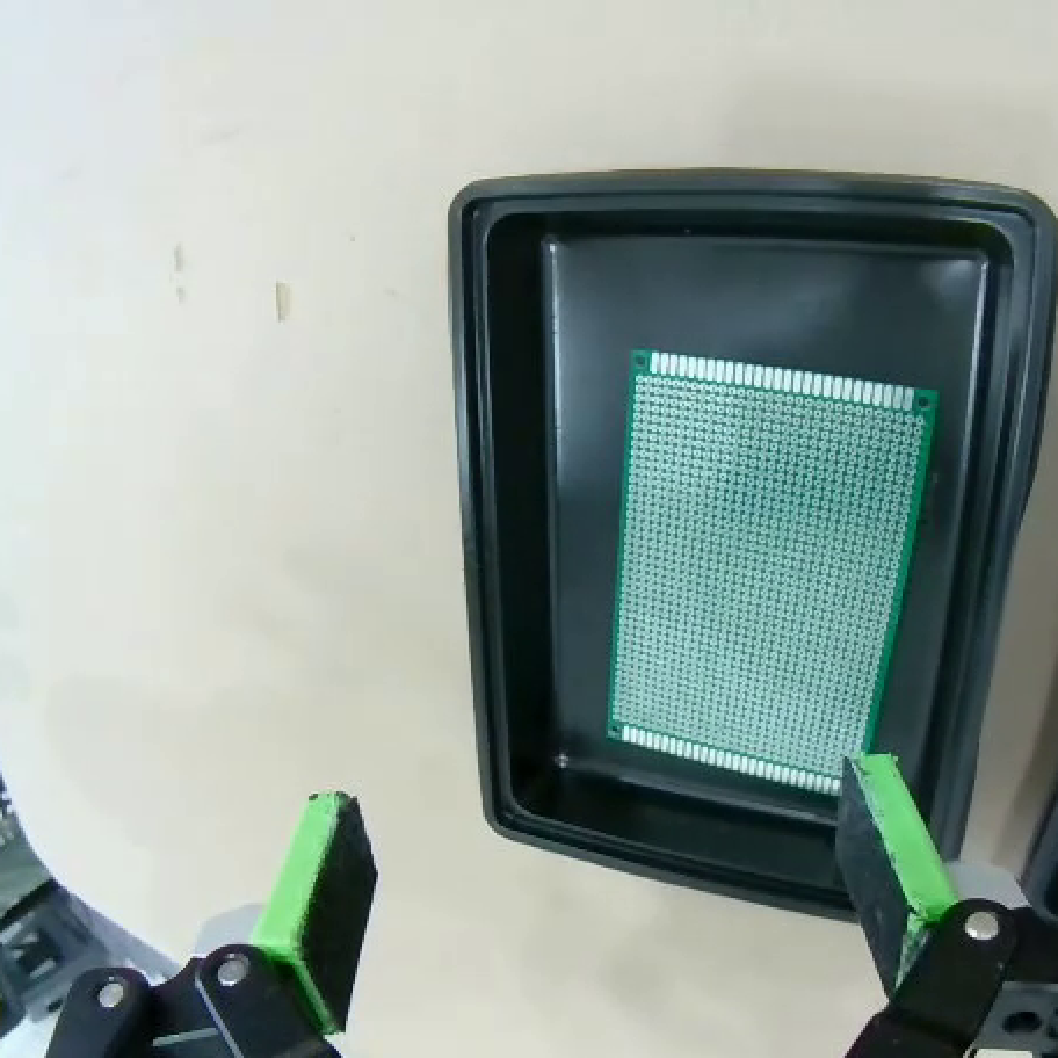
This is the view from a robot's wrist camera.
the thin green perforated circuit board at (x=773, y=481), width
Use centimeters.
7.8 cm
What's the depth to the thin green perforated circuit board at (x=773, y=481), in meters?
0.214 m
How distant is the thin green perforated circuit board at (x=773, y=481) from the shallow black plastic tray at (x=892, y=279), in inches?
2.4 in
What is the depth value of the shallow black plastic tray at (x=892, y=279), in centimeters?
18.5 cm
